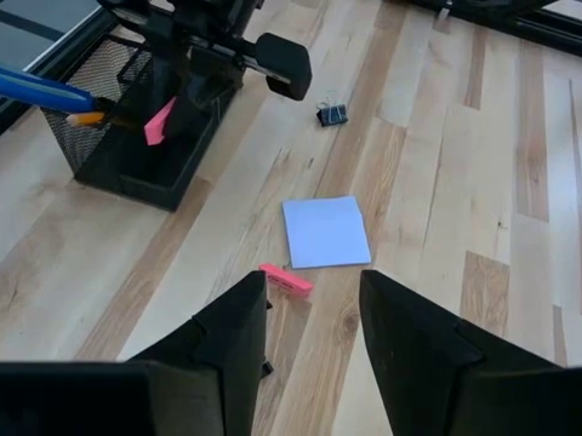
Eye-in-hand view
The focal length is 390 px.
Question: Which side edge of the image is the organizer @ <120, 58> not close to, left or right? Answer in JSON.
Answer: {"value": "right"}

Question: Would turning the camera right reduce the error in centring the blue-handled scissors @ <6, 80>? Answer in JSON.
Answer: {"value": "no"}

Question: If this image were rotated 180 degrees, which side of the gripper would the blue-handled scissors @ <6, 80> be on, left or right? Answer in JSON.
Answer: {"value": "right"}

